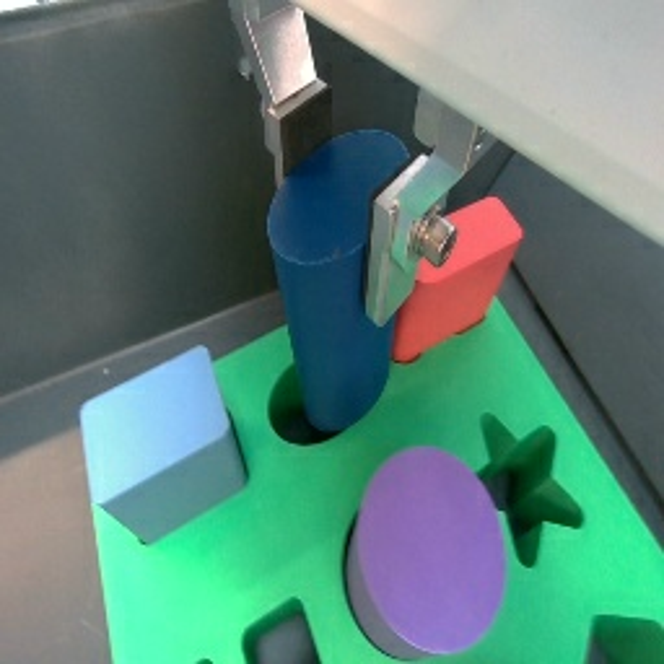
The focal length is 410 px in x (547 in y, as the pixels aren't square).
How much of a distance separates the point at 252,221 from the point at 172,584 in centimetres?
16.8

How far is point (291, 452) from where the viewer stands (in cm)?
19.8

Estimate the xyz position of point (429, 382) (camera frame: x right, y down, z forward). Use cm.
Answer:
(5.6, 2.0, 21.6)

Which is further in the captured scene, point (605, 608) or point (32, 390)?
point (32, 390)

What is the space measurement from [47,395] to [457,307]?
0.840 feet

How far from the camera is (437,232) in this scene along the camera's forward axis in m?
0.110

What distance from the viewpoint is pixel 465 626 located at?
125 mm

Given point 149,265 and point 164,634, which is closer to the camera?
point 164,634

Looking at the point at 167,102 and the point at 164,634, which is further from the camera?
the point at 167,102

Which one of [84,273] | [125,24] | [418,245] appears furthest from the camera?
[84,273]

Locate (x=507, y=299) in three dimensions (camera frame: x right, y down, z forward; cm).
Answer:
(13.7, -1.8, 30.2)

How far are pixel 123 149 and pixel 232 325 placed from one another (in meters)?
0.107

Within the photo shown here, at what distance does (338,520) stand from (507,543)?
0.254 ft

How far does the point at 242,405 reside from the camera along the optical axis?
8.18 inches

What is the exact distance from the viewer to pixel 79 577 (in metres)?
0.217

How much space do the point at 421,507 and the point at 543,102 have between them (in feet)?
0.344

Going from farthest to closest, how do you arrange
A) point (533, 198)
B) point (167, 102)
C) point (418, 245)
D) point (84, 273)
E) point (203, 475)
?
point (533, 198), point (84, 273), point (167, 102), point (203, 475), point (418, 245)

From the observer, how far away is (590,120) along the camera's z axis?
0.061 m

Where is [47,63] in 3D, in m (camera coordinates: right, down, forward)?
(-0.131, -0.096, 0.190)

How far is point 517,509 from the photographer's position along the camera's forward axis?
0.757ft

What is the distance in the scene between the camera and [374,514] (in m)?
0.139

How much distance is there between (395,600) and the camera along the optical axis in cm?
12.8

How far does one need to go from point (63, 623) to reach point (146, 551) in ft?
0.247
